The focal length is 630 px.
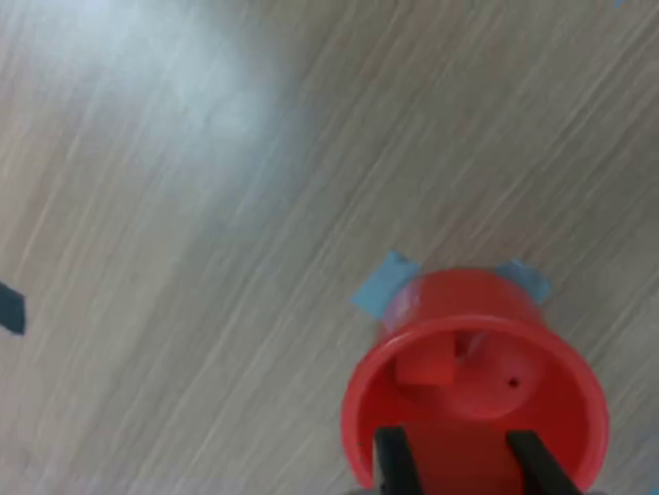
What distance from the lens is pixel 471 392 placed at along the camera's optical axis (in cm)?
30.0

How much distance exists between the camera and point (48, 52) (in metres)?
0.286

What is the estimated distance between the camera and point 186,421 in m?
0.336

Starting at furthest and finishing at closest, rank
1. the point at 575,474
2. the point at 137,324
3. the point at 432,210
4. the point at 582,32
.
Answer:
the point at 137,324 > the point at 432,210 > the point at 582,32 > the point at 575,474

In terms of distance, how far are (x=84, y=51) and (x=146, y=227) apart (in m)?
0.083

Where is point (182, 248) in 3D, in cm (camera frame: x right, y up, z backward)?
(-7.1, 0.1, -30.6)

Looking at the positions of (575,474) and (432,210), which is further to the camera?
(432,210)

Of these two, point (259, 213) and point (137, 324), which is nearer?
point (259, 213)

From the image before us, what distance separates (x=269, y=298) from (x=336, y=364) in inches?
1.86

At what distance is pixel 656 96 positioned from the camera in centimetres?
25.7

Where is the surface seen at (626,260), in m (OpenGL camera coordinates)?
(0.131, -0.005, -0.279)

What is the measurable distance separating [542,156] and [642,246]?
0.060 m

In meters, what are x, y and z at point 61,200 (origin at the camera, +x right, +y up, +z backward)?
(-0.129, 0.024, -0.307)

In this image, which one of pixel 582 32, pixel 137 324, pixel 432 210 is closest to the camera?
pixel 582 32

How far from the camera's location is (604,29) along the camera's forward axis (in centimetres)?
25.2

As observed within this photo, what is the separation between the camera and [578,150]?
0.267 meters

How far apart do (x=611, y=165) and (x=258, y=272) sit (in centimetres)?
16.4

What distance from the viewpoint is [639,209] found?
27.2 centimetres

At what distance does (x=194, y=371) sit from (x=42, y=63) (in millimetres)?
164

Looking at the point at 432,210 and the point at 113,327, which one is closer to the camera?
the point at 432,210

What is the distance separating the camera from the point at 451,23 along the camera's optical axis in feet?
0.850

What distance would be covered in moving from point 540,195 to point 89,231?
0.698 feet

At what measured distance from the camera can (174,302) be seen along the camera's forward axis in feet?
1.036
